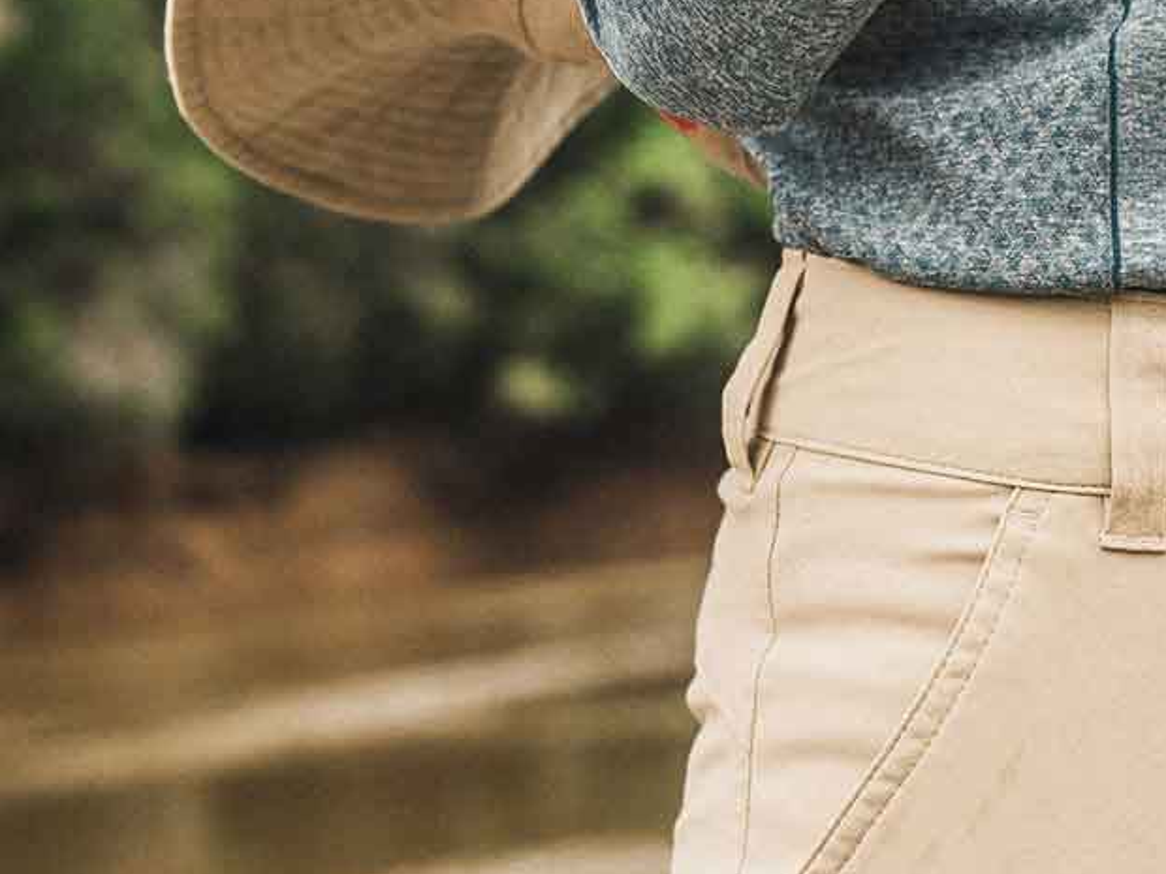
From where the picture was taken, the belt loop at (1140,420) is about 1047 mm away.
